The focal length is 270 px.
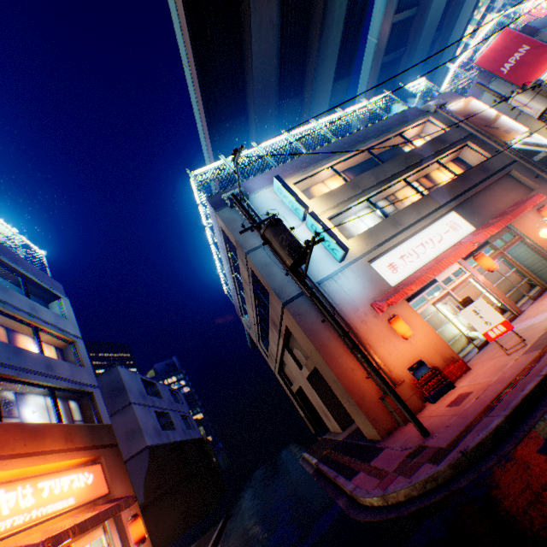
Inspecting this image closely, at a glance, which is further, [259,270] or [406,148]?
[406,148]

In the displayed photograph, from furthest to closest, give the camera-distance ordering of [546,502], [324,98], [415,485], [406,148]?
[324,98] → [406,148] → [415,485] → [546,502]

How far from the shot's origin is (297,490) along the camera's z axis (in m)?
11.5

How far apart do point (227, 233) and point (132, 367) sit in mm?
72756

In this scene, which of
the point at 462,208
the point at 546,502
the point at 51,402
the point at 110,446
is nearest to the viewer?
the point at 546,502

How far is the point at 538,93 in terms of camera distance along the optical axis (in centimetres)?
1375

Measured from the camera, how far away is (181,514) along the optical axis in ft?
70.5

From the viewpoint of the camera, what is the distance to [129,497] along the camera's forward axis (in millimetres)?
10391

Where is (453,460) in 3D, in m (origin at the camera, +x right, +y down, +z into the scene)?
(3.40, 3.53, 5.17)

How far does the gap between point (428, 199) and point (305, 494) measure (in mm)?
14561

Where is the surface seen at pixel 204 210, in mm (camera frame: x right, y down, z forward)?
(-4218, -3851, 16766)

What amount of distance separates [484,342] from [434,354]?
231 cm

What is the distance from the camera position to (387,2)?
2600 cm

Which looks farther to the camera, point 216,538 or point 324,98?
point 324,98

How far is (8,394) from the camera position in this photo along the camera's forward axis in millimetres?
9406

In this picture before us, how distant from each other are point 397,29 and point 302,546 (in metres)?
40.1

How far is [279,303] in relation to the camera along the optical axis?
38.7 ft

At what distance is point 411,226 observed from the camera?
13.4 metres

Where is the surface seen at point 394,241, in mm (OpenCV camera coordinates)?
(5735, -1520, 12969)

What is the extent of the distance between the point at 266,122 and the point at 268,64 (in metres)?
4.87

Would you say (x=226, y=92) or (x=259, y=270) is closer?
(x=259, y=270)

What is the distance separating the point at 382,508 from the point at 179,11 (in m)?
27.7

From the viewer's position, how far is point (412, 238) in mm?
13344
